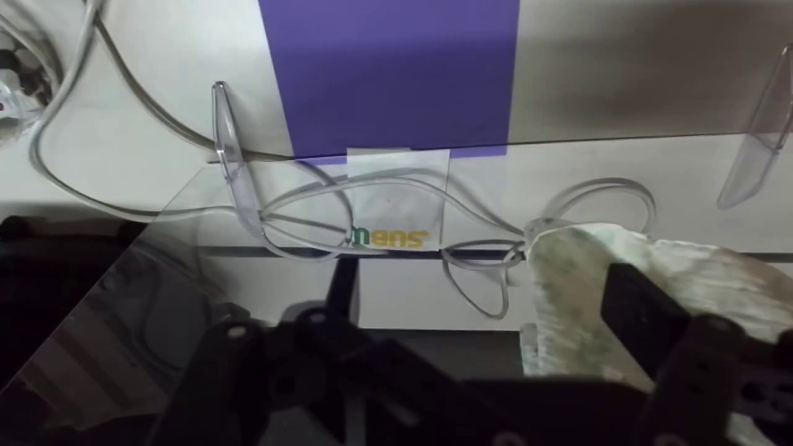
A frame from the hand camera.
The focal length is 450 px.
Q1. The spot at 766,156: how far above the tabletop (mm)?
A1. Its height is 20 millimetres.

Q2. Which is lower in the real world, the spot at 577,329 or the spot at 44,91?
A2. The spot at 44,91 is lower.

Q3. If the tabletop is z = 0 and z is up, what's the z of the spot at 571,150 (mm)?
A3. Its height is 0 millimetres.

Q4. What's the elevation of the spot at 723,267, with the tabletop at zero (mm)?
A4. Its height is 306 millimetres.

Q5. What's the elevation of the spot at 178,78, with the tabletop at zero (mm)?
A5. It's 0 millimetres up.

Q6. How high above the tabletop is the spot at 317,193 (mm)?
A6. It's 15 millimetres up.

